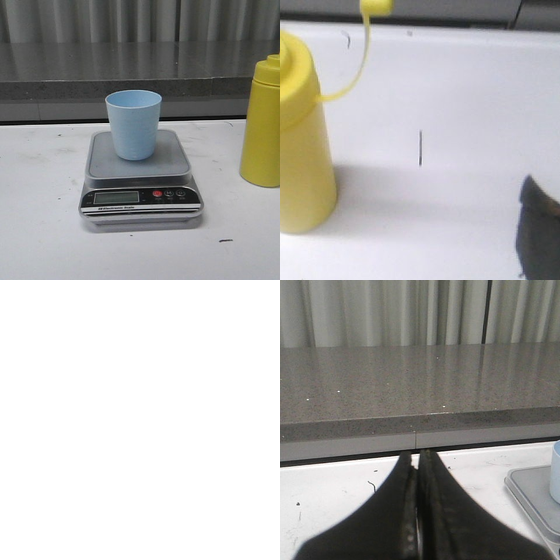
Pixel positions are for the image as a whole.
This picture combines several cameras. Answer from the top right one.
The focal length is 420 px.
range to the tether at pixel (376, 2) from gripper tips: 0.089 meters.
